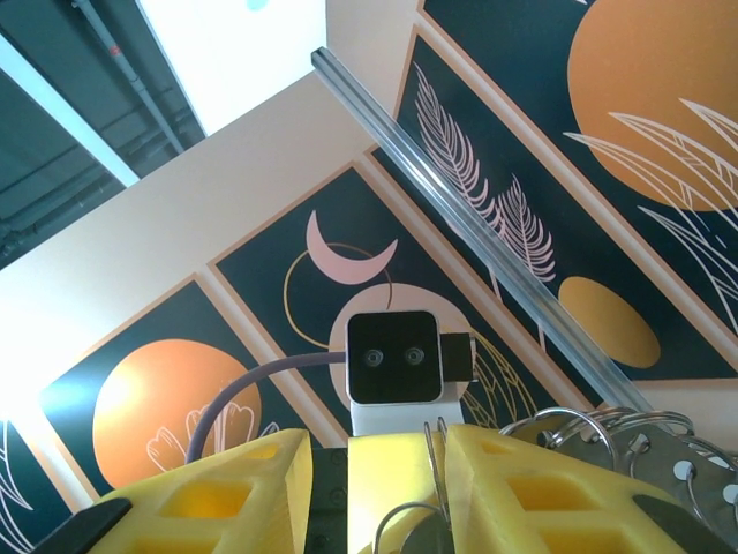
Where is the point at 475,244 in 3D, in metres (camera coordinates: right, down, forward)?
(0.192, -0.068, 0.818)

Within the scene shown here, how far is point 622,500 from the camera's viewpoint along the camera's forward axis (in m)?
0.061

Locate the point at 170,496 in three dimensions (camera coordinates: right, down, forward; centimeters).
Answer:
(-2.9, 3.1, 6.5)

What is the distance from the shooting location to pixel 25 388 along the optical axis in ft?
2.348

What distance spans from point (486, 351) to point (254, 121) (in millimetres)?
594

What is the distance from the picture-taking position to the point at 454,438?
8.4 cm

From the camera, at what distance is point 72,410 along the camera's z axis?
2.345ft

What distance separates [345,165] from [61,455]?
66.6 cm

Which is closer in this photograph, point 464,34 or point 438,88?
point 464,34

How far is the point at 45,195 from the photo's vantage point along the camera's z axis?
8.432 ft

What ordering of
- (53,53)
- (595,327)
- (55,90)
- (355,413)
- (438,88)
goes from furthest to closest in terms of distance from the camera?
(53,53) → (55,90) → (595,327) → (438,88) → (355,413)

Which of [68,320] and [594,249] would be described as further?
[68,320]

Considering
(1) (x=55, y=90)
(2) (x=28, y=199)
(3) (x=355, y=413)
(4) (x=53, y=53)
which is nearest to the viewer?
(3) (x=355, y=413)

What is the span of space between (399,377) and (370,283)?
1.983 feet

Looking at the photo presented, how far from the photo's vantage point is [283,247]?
80.4cm

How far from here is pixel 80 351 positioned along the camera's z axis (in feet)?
2.412

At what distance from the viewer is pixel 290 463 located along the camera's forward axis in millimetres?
74

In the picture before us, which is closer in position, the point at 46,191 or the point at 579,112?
the point at 579,112

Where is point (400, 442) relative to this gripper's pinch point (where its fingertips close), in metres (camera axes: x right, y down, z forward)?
(0.006, 0.007, 0.025)

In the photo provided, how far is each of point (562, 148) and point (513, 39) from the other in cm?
13.8

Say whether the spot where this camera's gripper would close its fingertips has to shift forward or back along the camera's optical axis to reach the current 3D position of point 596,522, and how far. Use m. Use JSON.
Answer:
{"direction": "back", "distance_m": 0.036}

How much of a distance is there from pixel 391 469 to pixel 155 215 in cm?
79.5

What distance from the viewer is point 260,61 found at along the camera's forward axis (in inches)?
49.02

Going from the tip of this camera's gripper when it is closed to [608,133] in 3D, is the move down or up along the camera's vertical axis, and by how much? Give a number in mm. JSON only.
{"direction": "up", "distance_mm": 193}

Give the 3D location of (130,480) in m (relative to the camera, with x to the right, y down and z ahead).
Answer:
(-0.369, 0.308, 0.700)

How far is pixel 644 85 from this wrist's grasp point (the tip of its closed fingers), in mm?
466

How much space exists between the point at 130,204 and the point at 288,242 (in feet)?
0.931
